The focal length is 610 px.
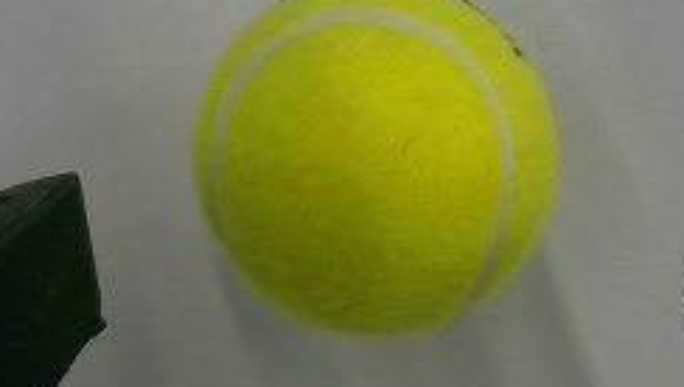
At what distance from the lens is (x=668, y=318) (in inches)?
5.71

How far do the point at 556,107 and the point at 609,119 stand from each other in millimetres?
13

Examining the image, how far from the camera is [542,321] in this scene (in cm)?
14.6

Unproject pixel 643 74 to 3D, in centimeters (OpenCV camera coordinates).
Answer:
(7.5, -3.0, 15.1)

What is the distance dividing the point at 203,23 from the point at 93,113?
3.6cm

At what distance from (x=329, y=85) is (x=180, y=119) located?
77 millimetres

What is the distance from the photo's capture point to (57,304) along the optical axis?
80mm

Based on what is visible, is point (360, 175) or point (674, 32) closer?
point (360, 175)

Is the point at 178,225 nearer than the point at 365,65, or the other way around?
the point at 365,65

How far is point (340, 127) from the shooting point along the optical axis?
0.09 metres

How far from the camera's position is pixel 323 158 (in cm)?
8.8

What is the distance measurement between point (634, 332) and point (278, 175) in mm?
103

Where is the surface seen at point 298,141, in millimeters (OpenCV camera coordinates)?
(-6, -8, 89)

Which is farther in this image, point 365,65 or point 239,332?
point 239,332

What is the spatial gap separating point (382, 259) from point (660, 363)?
0.307ft

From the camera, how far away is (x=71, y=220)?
8.4 centimetres

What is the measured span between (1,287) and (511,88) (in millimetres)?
75

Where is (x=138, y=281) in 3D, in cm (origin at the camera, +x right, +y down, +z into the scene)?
(-5.0, 2.2, 15.1)

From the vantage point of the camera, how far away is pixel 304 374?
0.485 feet

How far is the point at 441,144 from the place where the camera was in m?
0.09

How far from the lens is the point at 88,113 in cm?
15.6
